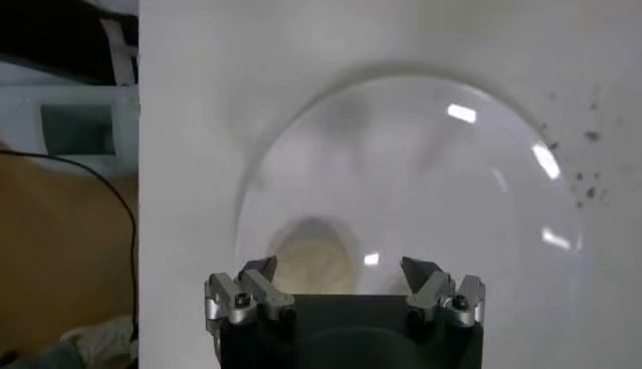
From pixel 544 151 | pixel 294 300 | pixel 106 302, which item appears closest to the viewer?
pixel 294 300

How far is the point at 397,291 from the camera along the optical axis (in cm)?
32.2

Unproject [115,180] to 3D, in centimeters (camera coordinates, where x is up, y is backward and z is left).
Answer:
(1.3, -86.9, 55.7)

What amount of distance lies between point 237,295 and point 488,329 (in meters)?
0.285

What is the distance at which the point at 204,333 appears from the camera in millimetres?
319

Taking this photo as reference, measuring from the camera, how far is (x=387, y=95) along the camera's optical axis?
301mm

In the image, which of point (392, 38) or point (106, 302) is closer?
point (392, 38)

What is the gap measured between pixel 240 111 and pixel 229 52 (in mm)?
58

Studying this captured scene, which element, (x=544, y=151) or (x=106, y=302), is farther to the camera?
(x=106, y=302)

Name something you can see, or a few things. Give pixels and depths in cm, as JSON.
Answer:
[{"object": "baozi", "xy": [316, 259], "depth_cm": 31.5}]

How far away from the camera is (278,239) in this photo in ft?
1.016

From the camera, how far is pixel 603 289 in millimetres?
335

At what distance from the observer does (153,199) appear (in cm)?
31.4

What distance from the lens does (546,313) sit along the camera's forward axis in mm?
326

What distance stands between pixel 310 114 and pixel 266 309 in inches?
7.43

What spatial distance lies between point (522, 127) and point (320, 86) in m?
0.195

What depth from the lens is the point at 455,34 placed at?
0.322 metres

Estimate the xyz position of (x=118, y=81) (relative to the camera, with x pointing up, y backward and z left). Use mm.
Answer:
(247, -771, 488)
